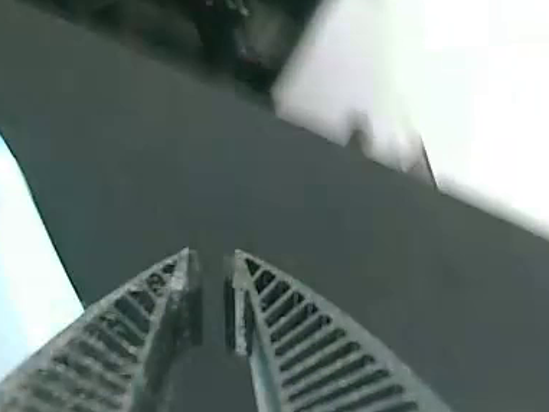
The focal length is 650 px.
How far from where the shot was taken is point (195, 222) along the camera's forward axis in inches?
11.24

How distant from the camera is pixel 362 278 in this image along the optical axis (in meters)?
0.307

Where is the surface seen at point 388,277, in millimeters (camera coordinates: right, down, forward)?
(54, 34, 316)

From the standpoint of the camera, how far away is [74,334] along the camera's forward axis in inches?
3.92

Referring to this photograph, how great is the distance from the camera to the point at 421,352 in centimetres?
29.3

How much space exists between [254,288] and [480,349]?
0.223m

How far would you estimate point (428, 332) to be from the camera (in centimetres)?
30.3

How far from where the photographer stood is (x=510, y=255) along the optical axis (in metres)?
0.378

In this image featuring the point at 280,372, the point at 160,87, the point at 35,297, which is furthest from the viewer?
the point at 160,87

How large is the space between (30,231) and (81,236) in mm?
19

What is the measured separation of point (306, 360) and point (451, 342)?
0.223 metres

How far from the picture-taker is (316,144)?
368mm

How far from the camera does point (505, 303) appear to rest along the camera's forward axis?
341 millimetres

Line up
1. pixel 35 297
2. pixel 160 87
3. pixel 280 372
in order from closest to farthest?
pixel 280 372 < pixel 35 297 < pixel 160 87

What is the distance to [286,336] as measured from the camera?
4.04 inches

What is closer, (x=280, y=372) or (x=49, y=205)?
(x=280, y=372)

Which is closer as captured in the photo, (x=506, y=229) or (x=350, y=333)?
(x=350, y=333)

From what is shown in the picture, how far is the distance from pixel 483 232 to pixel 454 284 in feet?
0.194

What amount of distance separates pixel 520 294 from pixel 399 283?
81mm

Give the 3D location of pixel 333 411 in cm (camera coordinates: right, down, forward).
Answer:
(0.8, 2.7, 9.0)

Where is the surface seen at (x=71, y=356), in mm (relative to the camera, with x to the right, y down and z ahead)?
(-29, 22, 96)

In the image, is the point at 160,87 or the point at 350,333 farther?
the point at 160,87
